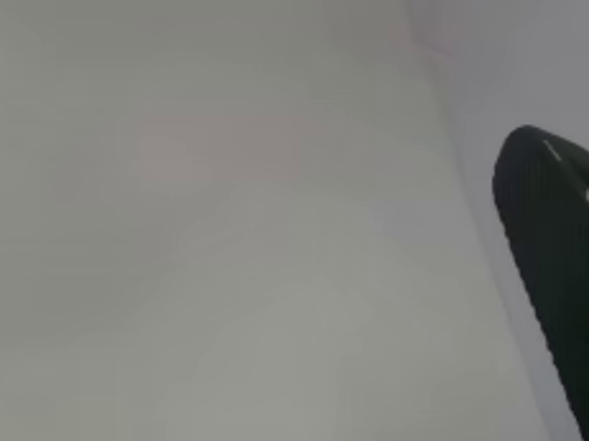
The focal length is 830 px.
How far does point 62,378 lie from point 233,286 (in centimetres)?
10.6

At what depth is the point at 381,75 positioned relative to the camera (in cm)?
59.6

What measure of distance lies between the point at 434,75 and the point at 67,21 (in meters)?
0.263

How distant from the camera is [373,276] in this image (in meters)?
0.477

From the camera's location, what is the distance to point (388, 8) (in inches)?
25.59

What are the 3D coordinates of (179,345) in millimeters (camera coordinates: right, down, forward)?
(-60, 64, 425)

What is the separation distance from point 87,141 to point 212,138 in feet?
0.260

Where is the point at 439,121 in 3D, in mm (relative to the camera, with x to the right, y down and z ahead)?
(91, -66, 571)

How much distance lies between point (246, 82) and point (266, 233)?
132 mm

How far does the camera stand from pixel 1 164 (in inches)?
19.04

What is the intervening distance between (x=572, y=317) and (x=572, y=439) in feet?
1.077

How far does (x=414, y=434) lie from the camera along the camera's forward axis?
41.8cm

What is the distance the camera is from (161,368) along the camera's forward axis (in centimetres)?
41.4

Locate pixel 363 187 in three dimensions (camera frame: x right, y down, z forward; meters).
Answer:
(0.039, -0.020, 0.521)

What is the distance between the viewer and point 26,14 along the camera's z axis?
58.5 centimetres

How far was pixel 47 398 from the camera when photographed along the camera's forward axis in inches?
15.40

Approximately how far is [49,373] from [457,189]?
0.271m

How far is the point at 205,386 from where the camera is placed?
0.412 m
